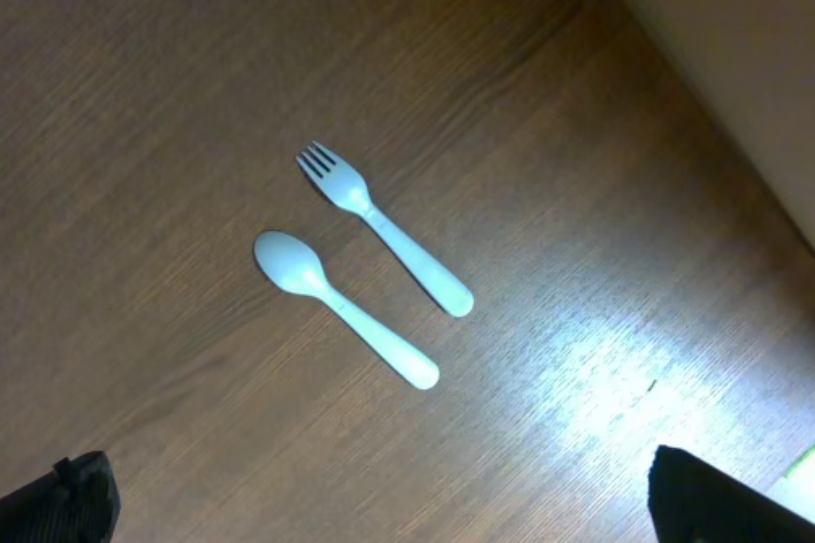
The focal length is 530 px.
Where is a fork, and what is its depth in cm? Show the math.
Position in the image: (329, 170)
Edges: (306, 148), (469, 311)
Size in the image = √((469 - 306)² + (311 - 148)²) = 231 px
Physical size ≈ 16.1 cm
Distance = focal length × physical size / size in the image = 530 × 16.1 / 231 = 36.9 cm
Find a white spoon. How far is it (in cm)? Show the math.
Position in the image: (288, 260)
Edges: (261, 236), (424, 388)
Size in the image = √((424 - 261)² + (388 - 236)²) = 223 px
Physical size ≈ 15.7 cm
Distance = focal length × physical size / size in the image = 530 × 15.7 / 223 = 37.3 cm
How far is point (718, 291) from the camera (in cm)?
40.2
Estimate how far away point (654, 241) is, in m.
0.392
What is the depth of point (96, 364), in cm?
35.4
